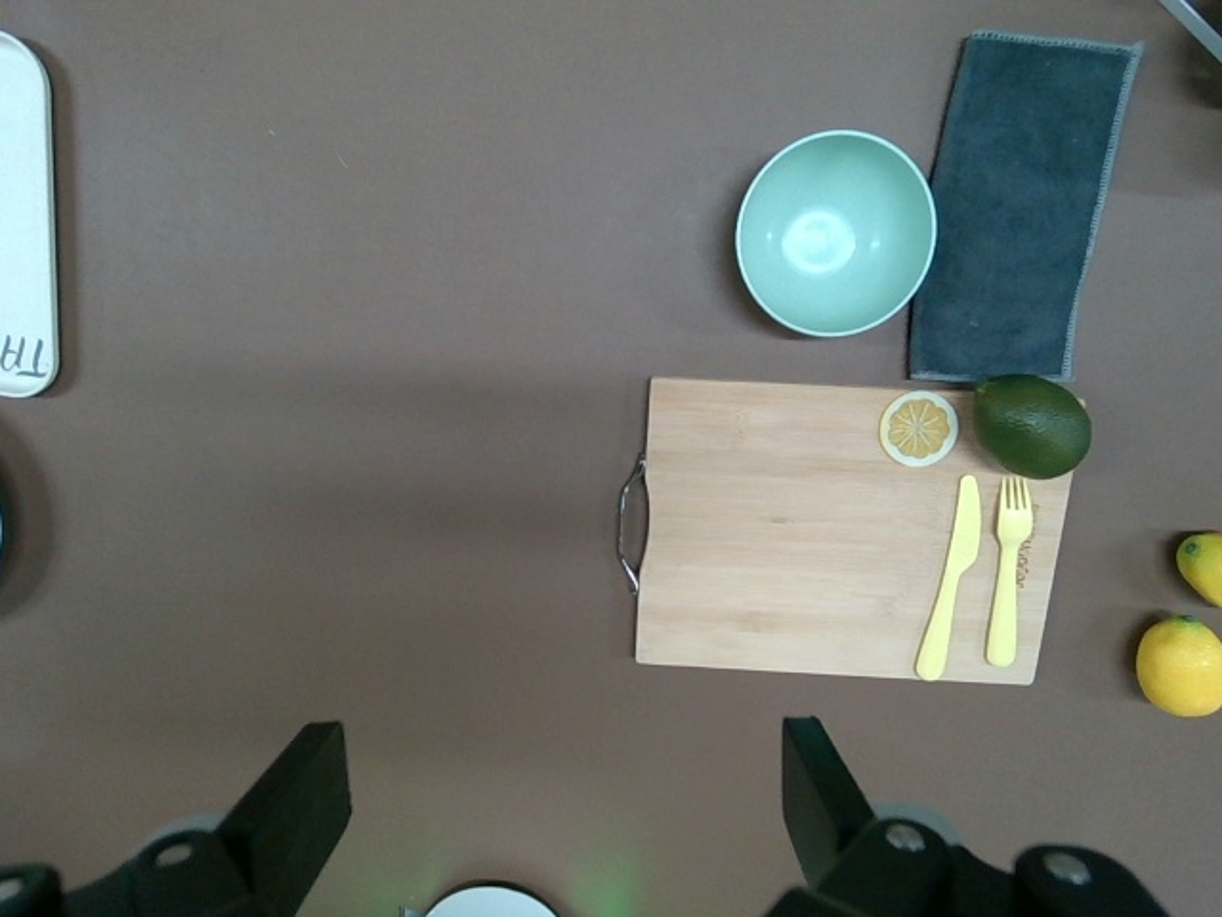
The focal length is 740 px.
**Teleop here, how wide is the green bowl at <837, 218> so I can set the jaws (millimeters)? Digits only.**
134

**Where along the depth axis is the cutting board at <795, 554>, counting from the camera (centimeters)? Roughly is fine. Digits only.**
59

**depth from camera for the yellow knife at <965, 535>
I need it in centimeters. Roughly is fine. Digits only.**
58

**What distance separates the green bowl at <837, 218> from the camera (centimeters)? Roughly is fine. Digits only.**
53

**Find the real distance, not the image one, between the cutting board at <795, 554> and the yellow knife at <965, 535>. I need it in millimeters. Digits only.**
133

